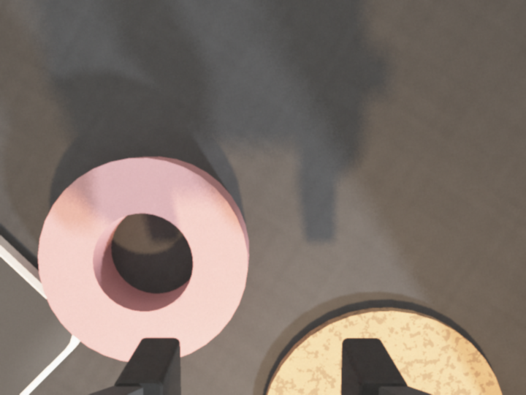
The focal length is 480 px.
Operator: Going 5 centimeters along the direction the fingers point: short of the roll of tape at x=94, y=274 still?
A) No B) Yes
Robot: A
Operator: What would it take, sideways and vertically, for the arm to point at the roll of tape at x=94, y=274?
A) left 5.3 centimeters, up 2.0 centimeters B) left 5.3 centimeters, down 2.0 centimeters C) right 5.3 centimeters, down 2.0 centimeters D) right 5.3 centimeters, up 2.0 centimeters
Robot: A
Operator: right of the claw: point x=513, y=281?
A) Yes B) No
Robot: A
Operator: How distant is point x=367, y=144 from the gripper fingertips?
A) 8.7 centimeters B) 18.9 centimeters C) 1.9 centimeters D) 4.0 centimeters
Robot: A
